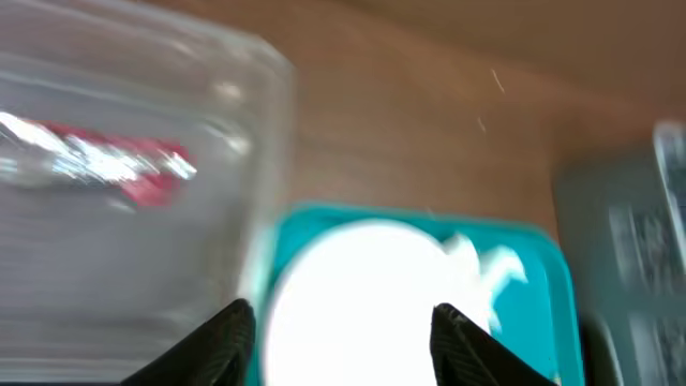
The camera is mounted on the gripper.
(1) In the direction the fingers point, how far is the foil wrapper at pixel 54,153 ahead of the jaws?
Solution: About 15.3 cm.
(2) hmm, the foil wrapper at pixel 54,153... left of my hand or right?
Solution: Left.
